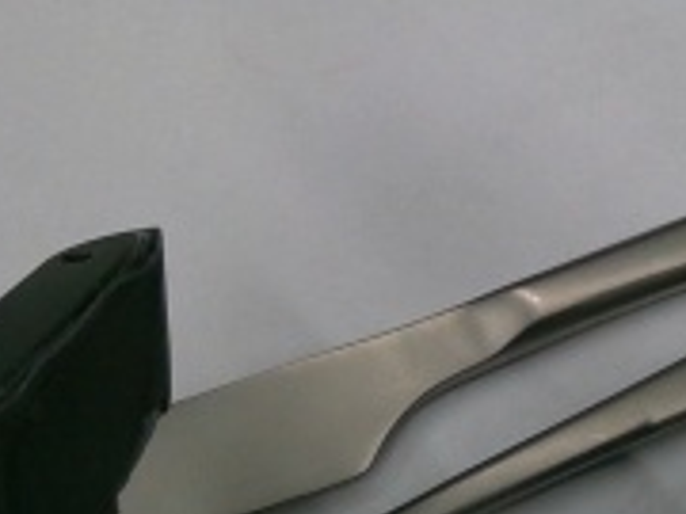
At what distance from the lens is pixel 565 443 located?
12.1cm

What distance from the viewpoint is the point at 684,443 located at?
0.401 feet

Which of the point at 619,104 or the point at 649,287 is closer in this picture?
the point at 649,287

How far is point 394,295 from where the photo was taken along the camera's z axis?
0.142 m

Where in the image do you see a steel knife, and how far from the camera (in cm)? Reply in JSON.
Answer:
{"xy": [524, 325], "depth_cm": 13.4}

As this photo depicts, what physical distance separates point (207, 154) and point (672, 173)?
0.089 meters

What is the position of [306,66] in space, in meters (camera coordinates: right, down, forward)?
(-0.007, -0.041, 0.176)

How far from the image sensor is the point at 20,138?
0.171 meters

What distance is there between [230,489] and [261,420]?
1.1 centimetres

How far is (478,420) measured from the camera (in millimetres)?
128

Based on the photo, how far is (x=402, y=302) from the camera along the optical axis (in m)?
0.141

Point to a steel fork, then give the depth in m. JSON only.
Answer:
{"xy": [504, 489], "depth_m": 0.119}

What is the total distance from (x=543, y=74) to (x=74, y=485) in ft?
0.416

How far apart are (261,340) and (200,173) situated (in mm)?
40

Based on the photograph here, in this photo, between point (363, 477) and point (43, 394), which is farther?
point (363, 477)

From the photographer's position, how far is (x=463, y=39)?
17.6cm

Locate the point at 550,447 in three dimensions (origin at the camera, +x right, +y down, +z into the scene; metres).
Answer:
(0.031, 0.028, 0.121)

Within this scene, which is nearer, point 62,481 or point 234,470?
point 62,481

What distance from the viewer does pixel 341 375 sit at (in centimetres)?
13.4
